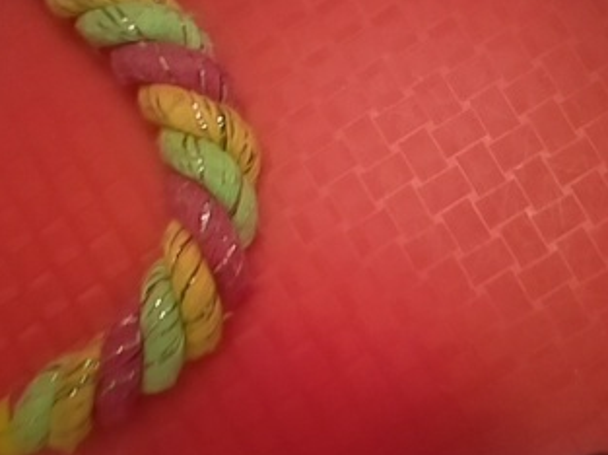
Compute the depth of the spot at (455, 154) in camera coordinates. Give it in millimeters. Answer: 154 millimeters
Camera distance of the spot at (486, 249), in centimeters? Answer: 15.2 centimeters
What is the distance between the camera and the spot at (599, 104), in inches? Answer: 6.0 inches
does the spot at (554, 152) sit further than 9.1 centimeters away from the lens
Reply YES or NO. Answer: YES
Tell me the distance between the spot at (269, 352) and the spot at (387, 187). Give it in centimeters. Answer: 4.8 centimeters
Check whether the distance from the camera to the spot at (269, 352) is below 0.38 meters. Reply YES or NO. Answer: YES
